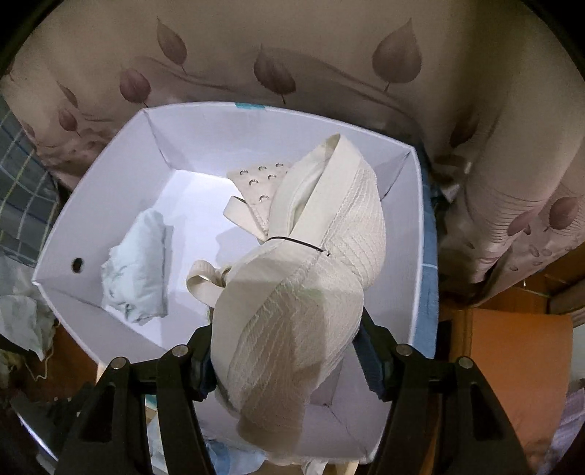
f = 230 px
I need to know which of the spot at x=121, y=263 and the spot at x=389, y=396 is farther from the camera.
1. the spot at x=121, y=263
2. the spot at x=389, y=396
1
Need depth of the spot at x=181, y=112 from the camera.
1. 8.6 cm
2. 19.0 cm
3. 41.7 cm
2
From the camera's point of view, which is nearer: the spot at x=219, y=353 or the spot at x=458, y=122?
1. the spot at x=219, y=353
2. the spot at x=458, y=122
1
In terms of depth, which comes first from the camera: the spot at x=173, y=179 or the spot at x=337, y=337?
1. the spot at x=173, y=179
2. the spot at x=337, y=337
2
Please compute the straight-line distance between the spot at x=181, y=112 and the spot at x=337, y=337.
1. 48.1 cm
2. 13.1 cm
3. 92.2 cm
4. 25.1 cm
4
